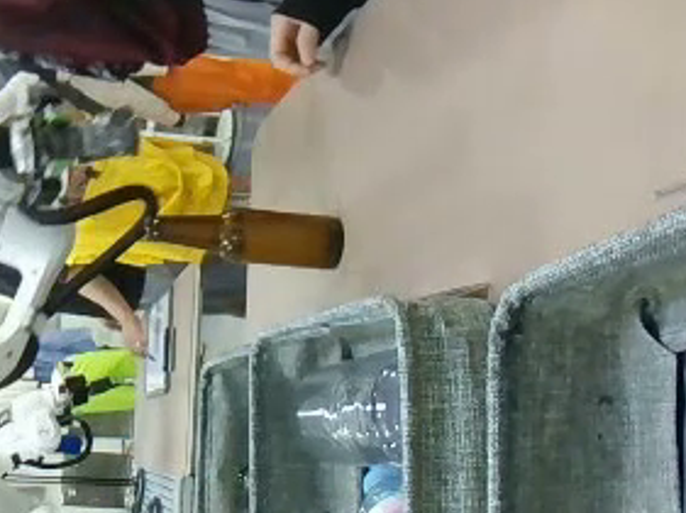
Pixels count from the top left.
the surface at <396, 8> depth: 78.9 cm
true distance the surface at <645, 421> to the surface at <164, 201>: 246.5 cm
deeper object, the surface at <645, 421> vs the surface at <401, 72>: the surface at <401, 72>
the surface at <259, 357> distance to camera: 73.4 cm
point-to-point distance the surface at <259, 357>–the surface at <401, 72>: 27.9 cm
